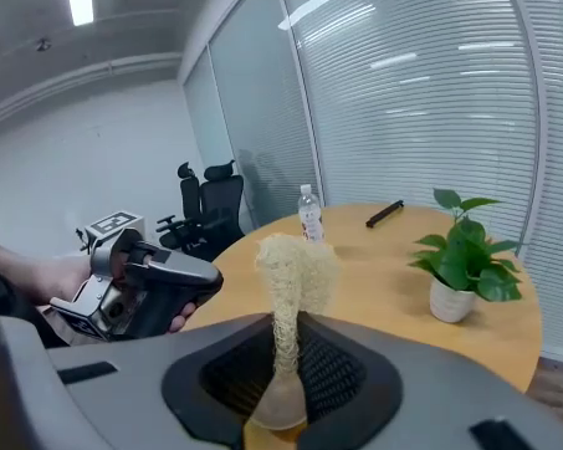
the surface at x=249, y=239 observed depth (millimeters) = 835
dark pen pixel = x=384, y=210
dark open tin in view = false
